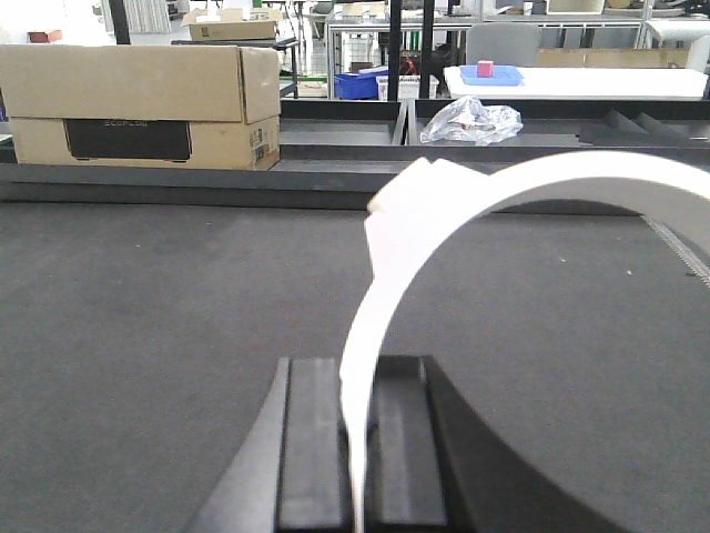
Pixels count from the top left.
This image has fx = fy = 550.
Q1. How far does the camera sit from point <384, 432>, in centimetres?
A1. 8.8 centimetres or so.

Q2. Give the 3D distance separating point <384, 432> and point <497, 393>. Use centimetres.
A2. My estimate is 55.1 centimetres.

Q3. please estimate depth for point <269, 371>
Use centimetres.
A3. 64.3 centimetres.

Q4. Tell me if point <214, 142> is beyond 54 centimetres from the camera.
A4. yes

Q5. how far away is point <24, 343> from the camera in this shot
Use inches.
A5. Maybe 27.4 inches.

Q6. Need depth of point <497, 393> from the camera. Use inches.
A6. Close to 23.7 inches.

